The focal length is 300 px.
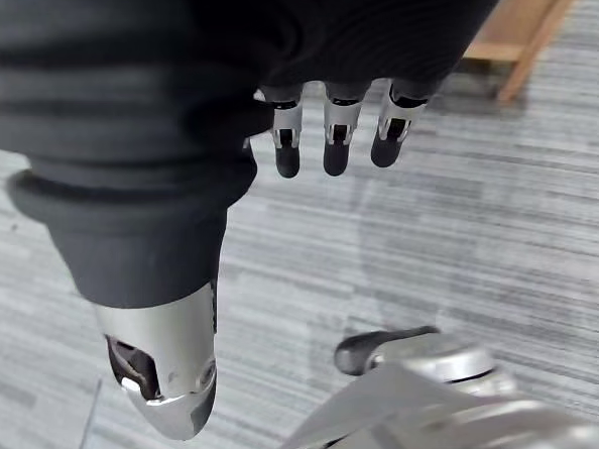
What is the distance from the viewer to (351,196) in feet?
1.98

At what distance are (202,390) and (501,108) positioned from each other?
704mm

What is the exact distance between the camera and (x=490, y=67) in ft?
2.02

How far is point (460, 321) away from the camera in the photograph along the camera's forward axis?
0.51 metres

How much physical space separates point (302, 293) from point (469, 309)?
291mm

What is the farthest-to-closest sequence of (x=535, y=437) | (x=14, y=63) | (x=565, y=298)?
(x=565, y=298), (x=535, y=437), (x=14, y=63)

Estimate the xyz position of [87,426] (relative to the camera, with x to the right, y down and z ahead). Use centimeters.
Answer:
(-42.7, 40.6, 58.3)

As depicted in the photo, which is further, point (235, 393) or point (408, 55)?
point (235, 393)

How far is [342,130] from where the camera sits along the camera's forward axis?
0.572 feet

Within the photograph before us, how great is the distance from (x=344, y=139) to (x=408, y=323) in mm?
435

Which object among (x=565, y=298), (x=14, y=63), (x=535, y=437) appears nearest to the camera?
(x=14, y=63)

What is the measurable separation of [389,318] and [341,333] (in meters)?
0.09

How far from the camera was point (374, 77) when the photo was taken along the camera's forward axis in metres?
0.09

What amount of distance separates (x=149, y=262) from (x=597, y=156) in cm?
73.9

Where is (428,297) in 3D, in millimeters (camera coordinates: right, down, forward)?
(225, 127, 525)

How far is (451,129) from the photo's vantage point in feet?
1.96

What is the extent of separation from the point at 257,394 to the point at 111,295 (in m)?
0.57

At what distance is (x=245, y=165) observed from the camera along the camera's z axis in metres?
0.06

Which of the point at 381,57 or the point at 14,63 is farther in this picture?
the point at 381,57

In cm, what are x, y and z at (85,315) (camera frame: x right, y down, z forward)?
(-47.1, 20.0, 65.5)

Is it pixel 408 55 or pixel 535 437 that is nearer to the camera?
pixel 408 55

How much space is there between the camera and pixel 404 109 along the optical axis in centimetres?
14.0

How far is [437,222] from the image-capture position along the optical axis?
55.6 cm
